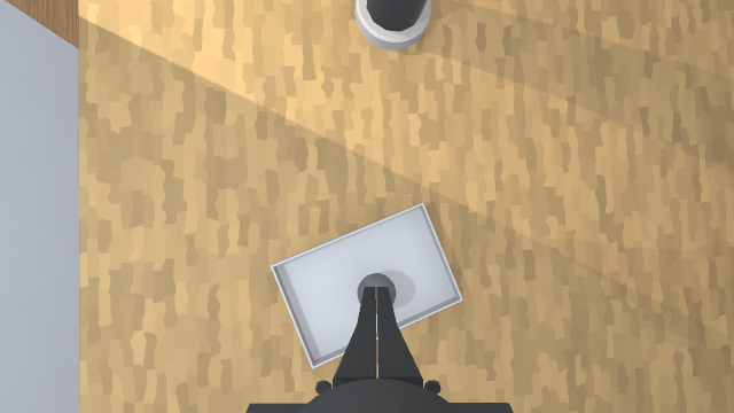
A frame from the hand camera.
### How far is it, along the gripper's heading, from the fingertips to the tray near <354, 256>, in cm? Round it. Answer in JSON.
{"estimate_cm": 18}

### how much further forward from the jaw tips to pixel <242, 34>
Give it in cm. Round it. Answer in JSON.
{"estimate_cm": 26}

### Is the pointing axis of your fingers within 5 cm of the ball near <376, 281>? Answer in JSON.
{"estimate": false}

### what's the side-to-side gap from the fingers to the tray near <354, 256>
Give it in cm. Round it. Answer in JSON. Positive means right.
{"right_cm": -2}

### Determine if pixel <332, 16> is positioned left of the end effector. Answer in JSON.
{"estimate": true}

